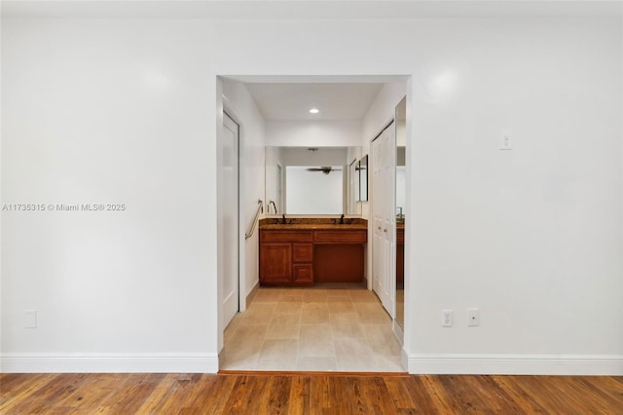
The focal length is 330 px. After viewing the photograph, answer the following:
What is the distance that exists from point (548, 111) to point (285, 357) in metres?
2.53

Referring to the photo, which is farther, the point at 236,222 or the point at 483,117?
the point at 236,222

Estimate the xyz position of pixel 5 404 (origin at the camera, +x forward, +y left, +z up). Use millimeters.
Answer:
(1913, 1789, -1152)

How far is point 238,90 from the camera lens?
127 inches

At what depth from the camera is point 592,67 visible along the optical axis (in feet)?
7.18

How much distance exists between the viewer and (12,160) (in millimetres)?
2205

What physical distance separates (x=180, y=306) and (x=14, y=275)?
1.14 metres

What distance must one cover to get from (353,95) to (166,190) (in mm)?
2472

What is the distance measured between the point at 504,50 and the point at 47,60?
3068mm

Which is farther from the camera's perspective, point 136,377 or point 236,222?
point 236,222

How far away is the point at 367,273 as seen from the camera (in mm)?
4527

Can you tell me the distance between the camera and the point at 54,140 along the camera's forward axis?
221cm

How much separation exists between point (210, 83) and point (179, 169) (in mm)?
620

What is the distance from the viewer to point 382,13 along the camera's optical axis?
2.12 meters

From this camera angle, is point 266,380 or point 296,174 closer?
point 266,380

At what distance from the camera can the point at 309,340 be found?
109 inches

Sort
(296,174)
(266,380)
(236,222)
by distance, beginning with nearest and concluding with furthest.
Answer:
1. (266,380)
2. (236,222)
3. (296,174)

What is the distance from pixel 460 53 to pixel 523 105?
55 cm

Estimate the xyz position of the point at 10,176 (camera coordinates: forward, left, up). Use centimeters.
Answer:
(221, 203, 21)

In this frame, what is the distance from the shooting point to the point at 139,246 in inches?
88.4

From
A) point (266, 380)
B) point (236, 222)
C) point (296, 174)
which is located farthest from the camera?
point (296, 174)

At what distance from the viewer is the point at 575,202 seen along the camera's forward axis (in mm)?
2203

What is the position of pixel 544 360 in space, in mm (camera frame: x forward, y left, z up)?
(2223, -1582, -1041)
